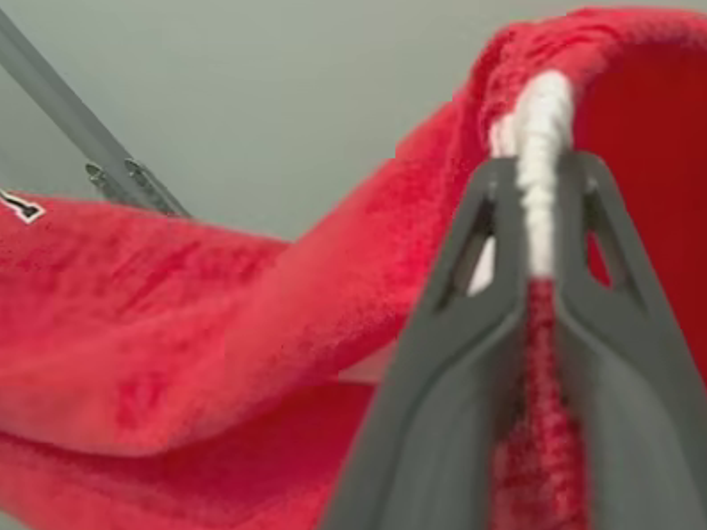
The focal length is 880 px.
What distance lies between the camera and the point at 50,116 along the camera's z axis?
3.132 feet

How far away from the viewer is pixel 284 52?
684mm

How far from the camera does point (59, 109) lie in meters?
0.933

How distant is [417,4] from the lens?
57.5cm

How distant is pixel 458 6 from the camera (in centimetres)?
55.7

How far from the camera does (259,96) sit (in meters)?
0.742
